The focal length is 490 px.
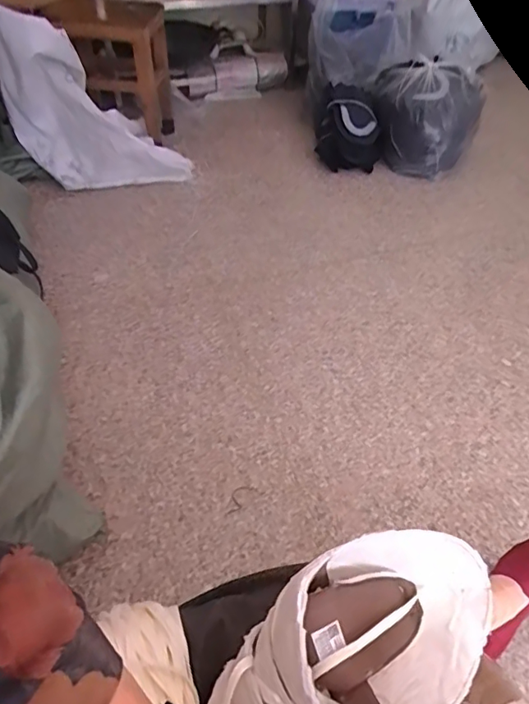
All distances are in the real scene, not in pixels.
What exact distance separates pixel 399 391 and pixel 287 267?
42.2cm

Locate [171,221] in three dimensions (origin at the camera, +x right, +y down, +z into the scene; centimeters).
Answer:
(-24.0, -33.7, 125.0)

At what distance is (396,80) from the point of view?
147.1 cm

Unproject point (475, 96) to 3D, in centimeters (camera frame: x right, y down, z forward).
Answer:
(64.6, -78.5, 149.1)

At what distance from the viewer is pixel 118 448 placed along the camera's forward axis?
0.931 m

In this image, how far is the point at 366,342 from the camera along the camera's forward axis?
111.8 centimetres

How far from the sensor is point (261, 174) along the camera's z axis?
147.6 cm

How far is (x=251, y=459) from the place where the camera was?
3.057 feet

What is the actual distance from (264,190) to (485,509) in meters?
1.007

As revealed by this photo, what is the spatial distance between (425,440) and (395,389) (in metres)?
0.127

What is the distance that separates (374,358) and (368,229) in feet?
1.478

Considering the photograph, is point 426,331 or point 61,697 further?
point 426,331

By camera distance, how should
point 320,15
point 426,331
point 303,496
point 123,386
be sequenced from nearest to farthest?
point 303,496 < point 123,386 < point 426,331 < point 320,15

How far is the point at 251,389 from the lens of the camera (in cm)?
103.0

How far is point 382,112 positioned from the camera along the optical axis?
150.6 cm

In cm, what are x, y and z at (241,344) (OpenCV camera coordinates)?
(-5.1, -1.8, 109.2)

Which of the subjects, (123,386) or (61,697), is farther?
(123,386)

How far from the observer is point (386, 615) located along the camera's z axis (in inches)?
16.10

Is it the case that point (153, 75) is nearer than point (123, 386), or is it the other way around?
point (123, 386)

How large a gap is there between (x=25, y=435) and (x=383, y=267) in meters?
0.974

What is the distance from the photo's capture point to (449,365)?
3.596 ft

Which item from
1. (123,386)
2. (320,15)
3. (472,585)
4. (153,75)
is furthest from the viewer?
(320,15)

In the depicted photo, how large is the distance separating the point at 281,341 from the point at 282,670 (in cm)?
79.8
